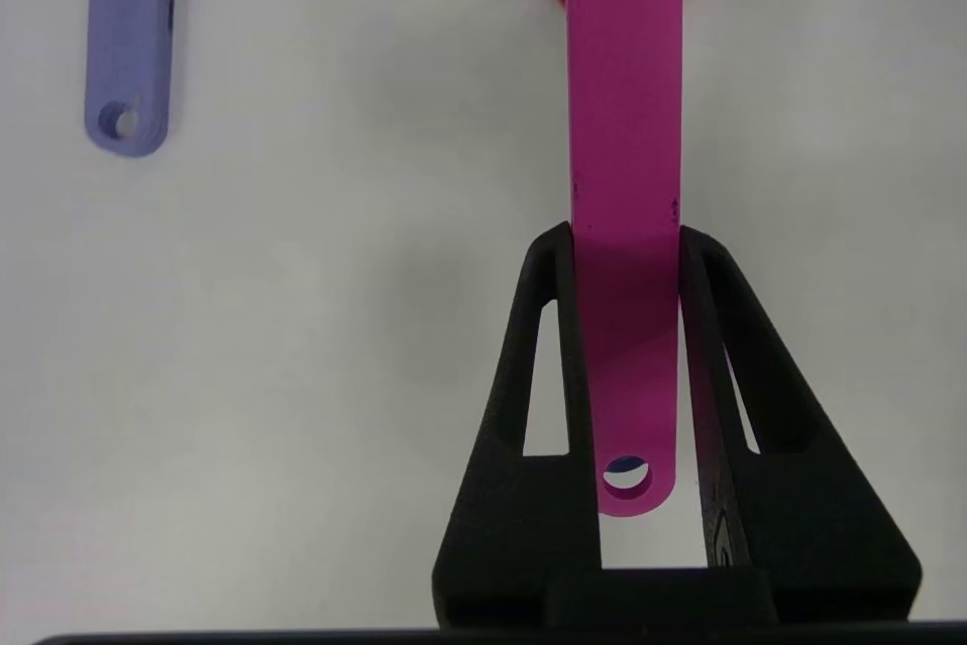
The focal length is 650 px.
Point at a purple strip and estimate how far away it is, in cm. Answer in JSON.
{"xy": [131, 28], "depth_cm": 17.3}
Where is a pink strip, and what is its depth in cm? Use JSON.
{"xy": [626, 119], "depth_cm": 11.2}
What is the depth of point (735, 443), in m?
0.080
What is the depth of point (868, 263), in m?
0.182
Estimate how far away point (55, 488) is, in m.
0.173
